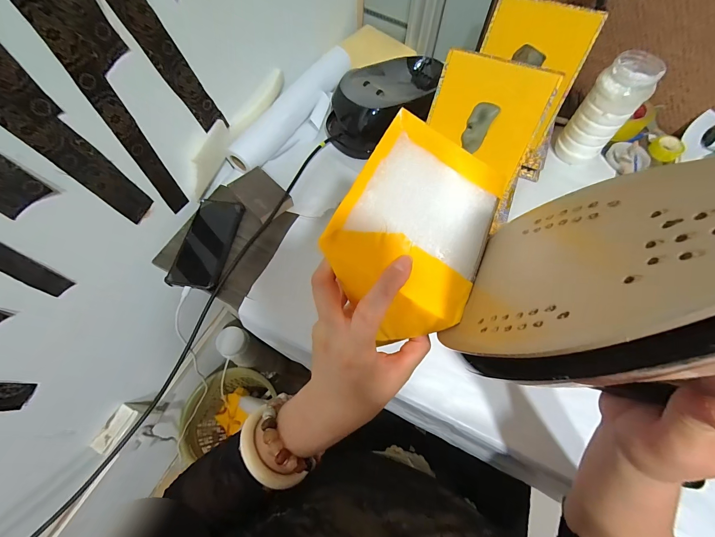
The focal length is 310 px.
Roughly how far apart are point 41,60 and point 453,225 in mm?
435

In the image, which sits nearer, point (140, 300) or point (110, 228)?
point (110, 228)

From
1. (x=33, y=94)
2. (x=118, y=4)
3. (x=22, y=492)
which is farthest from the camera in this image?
(x=22, y=492)

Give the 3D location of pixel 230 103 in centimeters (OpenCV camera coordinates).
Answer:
(-22.6, -29.3, 54.6)

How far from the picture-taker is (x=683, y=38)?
1.770 ft

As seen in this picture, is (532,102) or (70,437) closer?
(532,102)

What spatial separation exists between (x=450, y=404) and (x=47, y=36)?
610 mm

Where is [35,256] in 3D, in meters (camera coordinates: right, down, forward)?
(-0.394, -0.015, 0.377)

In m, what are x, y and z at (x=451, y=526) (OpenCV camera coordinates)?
(0.081, 0.224, 0.266)

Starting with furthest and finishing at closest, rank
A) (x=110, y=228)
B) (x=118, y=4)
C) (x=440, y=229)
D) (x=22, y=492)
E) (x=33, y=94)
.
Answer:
(x=22, y=492), (x=110, y=228), (x=118, y=4), (x=33, y=94), (x=440, y=229)

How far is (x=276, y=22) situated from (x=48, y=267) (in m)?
0.558

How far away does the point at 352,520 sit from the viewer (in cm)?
25.5

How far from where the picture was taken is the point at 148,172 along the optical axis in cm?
46.7

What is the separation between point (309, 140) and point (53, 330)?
51.8 cm

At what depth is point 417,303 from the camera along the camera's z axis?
8.37 inches

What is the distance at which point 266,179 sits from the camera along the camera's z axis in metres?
0.555

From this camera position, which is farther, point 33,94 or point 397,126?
point 33,94

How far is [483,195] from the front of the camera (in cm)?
26.0

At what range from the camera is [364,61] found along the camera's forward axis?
26.98 inches

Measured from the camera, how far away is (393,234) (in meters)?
0.218

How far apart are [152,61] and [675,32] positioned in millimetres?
850

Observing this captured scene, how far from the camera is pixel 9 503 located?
19.41 inches

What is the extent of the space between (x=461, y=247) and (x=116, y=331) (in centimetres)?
58.0
